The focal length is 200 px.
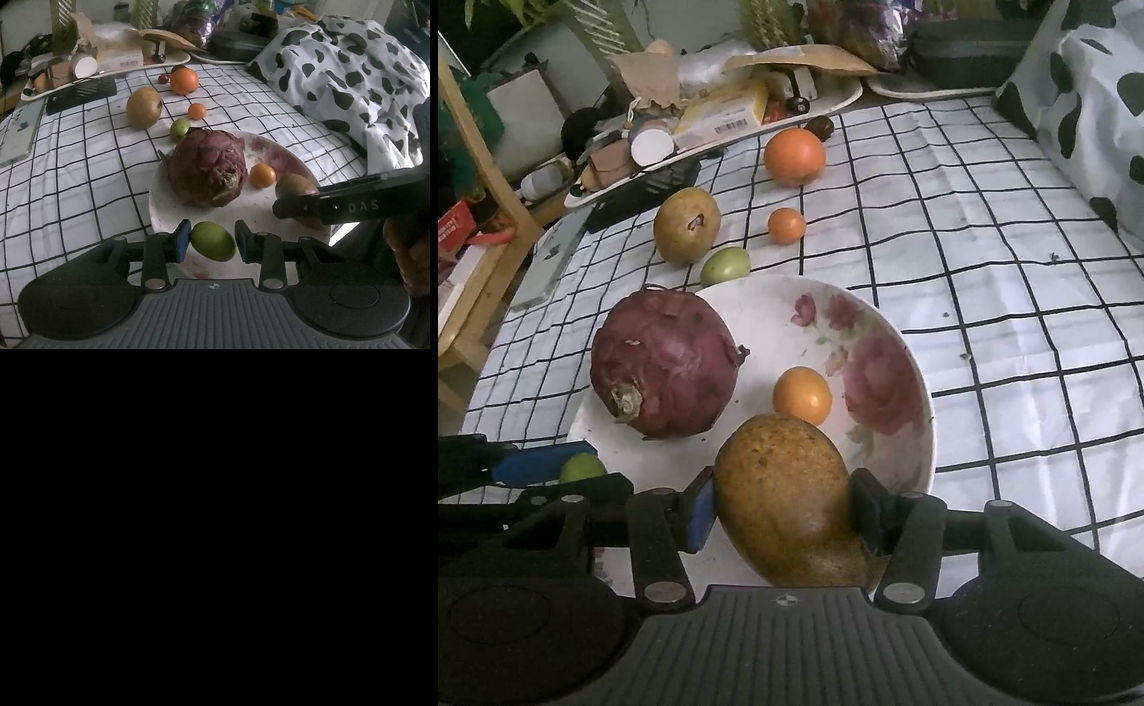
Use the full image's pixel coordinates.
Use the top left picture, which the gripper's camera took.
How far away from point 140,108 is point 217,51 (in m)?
0.341

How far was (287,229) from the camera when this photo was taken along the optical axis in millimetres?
212

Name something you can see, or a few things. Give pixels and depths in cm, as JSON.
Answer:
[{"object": "small smooth green fruit", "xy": [213, 240], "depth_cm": 12.2}, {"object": "white flower-printed plate", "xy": [271, 150], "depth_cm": 26.2}]

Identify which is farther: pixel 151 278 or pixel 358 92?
pixel 358 92

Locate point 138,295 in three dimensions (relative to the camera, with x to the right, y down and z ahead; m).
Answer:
(-0.024, 0.038, 0.054)

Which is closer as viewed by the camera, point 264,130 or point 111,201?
point 111,201

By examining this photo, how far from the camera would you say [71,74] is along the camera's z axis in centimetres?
29.6

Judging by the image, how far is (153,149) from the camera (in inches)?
10.03

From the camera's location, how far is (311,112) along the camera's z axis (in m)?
0.393

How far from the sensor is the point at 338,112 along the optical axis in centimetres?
35.5

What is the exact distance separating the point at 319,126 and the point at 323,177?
0.161 meters

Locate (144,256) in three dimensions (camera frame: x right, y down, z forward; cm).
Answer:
(-3.0, 3.4, 7.8)

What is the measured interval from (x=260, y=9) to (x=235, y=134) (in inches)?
25.53

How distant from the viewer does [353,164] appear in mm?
332

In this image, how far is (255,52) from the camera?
0.448m

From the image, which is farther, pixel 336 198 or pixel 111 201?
pixel 111 201

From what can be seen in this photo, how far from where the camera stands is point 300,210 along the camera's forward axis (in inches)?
5.25

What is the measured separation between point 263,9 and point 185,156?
73.0 centimetres
